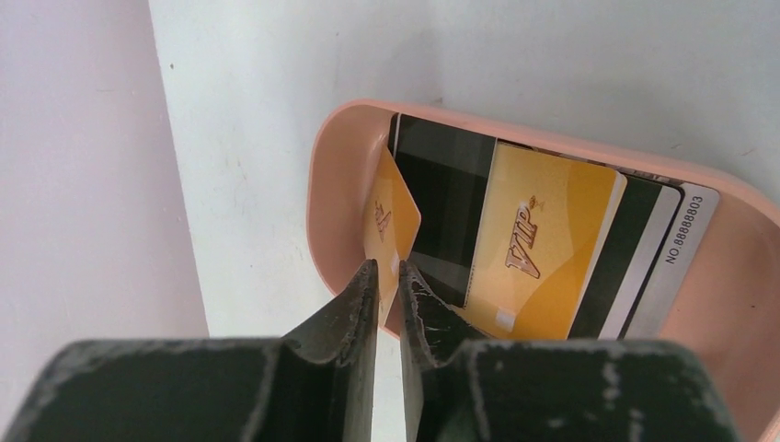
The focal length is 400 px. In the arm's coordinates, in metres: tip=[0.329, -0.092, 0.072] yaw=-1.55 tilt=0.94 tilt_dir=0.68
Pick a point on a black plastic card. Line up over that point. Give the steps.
Black plastic card: at (451, 185)
Where the gripper would land: (447, 248)
Gap right in the image ≈ 0.002 m
Gap up in the image ≈ 0.028 m
Image right, in the arm's axes = (cos(yaw), sin(yaw)) = (cos(-1.55), sin(-1.55)) = (0.021, -1.000)
Image up, in the arm's axes = (-sin(yaw), cos(yaw)) = (1.000, 0.021)
Move = gap right × image right + gap up × image up = 0.002 × (0.021, -1.000) + 0.028 × (1.000, 0.021) = (0.028, -0.001) m
New position = tip + move = (0.329, -0.092) + (0.028, -0.001) = (0.357, -0.093) m
Length of the move = √(0.028² + (-0.001)²) = 0.028 m
Lined up to begin with (within 0.02 m)? 0.028 ≥ 0.02, so no
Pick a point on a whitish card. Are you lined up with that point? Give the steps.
Whitish card: at (689, 230)
Where the gripper would land: (447, 248)
Gap right in the image ≈ 0.087 m
Gap up in the image ≈ 0.018 m
Image right, in the arm's axes = (cos(yaw), sin(yaw)) = (cos(-1.55), sin(-1.55)) = (0.021, -1.000)
Image up, in the arm's axes = (-sin(yaw), cos(yaw)) = (1.000, 0.021)
Move = gap right × image right + gap up × image up = 0.087 × (0.021, -1.000) + 0.018 × (1.000, 0.021) = (0.020, -0.087) m
New position = tip + move = (0.329, -0.092) + (0.020, -0.087) = (0.349, -0.179) m
Length of the move = √(0.020² + (-0.087)²) = 0.089 m
Lined up (within 0.02 m)? 0.089 ≥ 0.02, so no
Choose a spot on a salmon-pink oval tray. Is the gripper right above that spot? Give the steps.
Salmon-pink oval tray: at (322, 185)
Where the gripper would land: (447, 248)
Gap right in the image ≈ -0.059 m
Gap up in the image ≈ 0.026 m
Image right, in the arm's axes = (cos(yaw), sin(yaw)) = (cos(-1.55), sin(-1.55)) = (0.021, -1.000)
Image up, in the arm's axes = (-sin(yaw), cos(yaw)) = (1.000, 0.021)
Move = gap right × image right + gap up × image up = -0.059 × (0.021, -1.000) + 0.026 × (1.000, 0.021) = (0.025, 0.060) m
New position = tip + move = (0.329, -0.092) + (0.025, 0.060) = (0.354, -0.032) m
Length of the move = √(0.025² + 0.060²) = 0.065 m
Lined up (within 0.02 m)? 0.065 ≥ 0.02, so no
